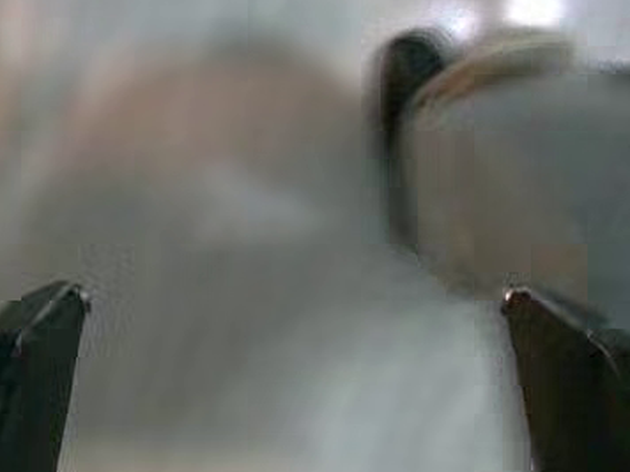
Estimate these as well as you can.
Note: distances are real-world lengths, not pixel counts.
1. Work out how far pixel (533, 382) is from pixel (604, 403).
about 20mm
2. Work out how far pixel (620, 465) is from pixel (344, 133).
about 530mm
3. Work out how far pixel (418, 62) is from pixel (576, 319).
about 488mm
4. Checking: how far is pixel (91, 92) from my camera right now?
about 586mm
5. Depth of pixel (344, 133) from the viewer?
about 600mm
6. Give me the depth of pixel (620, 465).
about 82mm
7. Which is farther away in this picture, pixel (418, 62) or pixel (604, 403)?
pixel (418, 62)
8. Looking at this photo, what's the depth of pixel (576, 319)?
about 97mm
